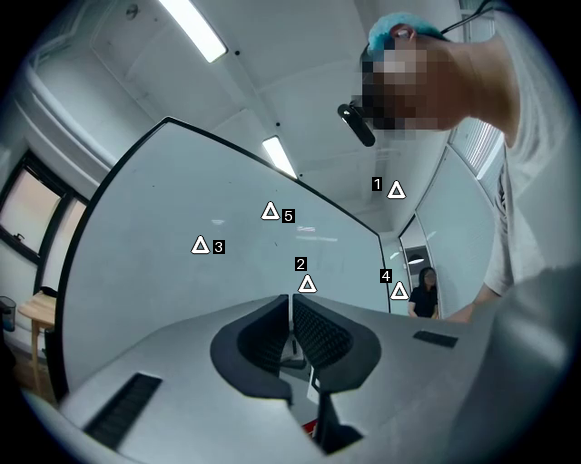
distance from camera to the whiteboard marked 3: 234mm.
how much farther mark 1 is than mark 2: 1673mm.
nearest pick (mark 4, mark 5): Mark 5.
